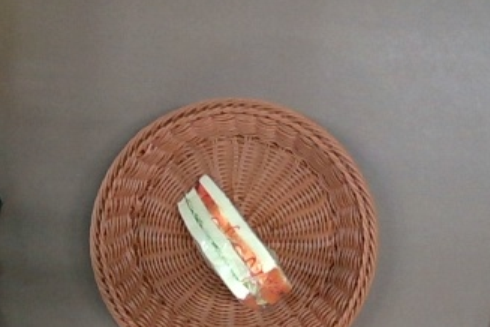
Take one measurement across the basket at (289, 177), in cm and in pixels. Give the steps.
True span: about 29.2 cm
Edges: (92, 240), (376, 240)
Span in pixels = 376 - 92 = 284 px
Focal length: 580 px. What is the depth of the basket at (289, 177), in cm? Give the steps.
Depth = focal length * true span / span in pixels = 580 * 29.2 / 284 = 59.6 cm
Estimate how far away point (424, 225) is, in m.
0.638
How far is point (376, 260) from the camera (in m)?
0.596
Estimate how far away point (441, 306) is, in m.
0.646
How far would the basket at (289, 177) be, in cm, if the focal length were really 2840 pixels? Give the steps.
Depth = focal length * true span / span in pixels = 2840 * 29.2 / 284 = 292.0 cm
